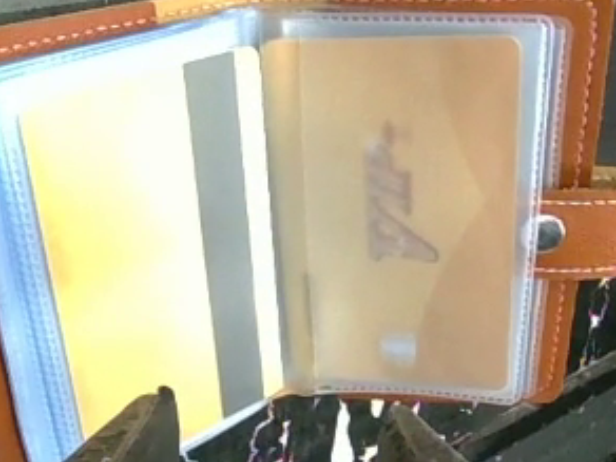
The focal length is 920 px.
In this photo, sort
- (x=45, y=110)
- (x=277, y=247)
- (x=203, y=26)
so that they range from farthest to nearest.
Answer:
(x=277, y=247)
(x=203, y=26)
(x=45, y=110)

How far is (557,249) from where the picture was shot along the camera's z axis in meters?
0.205

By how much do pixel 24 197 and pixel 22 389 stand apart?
39 millimetres

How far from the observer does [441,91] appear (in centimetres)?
19.3

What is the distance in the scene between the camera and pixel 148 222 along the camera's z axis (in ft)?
0.611

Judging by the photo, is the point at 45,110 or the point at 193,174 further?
the point at 193,174

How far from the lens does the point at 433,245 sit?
0.680 feet

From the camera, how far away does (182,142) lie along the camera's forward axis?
0.612 ft

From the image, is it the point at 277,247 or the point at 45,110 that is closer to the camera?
the point at 45,110

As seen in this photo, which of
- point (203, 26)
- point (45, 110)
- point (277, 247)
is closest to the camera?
point (45, 110)

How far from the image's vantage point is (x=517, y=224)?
203 mm

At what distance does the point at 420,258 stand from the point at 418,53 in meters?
0.046

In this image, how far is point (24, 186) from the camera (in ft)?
0.543

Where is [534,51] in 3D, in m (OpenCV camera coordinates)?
(0.045, -0.036, 0.188)

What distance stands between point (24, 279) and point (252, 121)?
0.058 m

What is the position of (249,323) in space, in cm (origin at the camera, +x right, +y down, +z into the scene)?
(-1.4, 2.2, 21.3)

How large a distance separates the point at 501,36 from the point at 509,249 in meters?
0.047

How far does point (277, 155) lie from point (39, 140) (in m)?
0.055

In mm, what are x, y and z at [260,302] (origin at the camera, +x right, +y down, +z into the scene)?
(-11, 17, 212)

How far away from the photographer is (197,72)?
7.29 inches

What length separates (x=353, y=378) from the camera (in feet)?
0.741

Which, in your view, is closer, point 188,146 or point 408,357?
point 188,146
